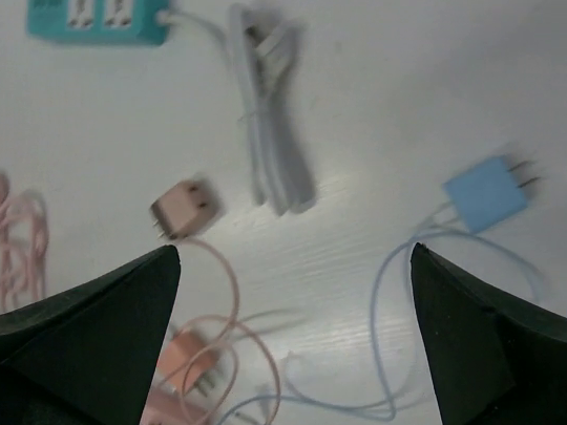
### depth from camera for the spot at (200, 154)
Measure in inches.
15.8

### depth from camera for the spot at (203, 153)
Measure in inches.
15.7

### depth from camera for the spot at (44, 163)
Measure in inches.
19.4

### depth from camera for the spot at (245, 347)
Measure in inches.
15.4

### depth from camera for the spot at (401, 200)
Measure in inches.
12.7

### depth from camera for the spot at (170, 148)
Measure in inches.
16.3

